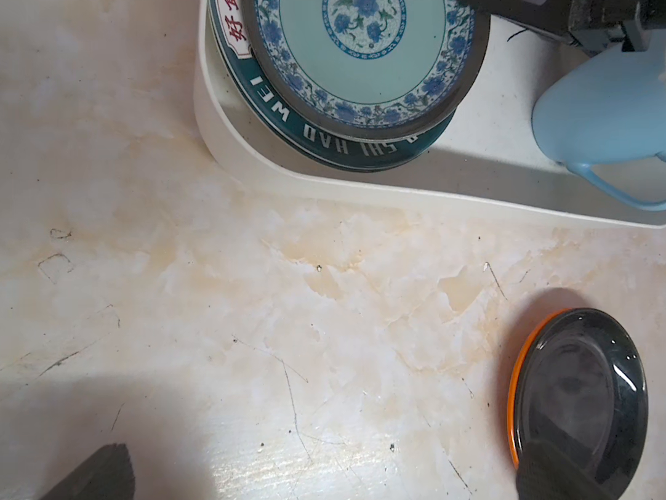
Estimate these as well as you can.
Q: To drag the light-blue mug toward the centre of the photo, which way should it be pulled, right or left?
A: left
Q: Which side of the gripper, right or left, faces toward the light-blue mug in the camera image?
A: right
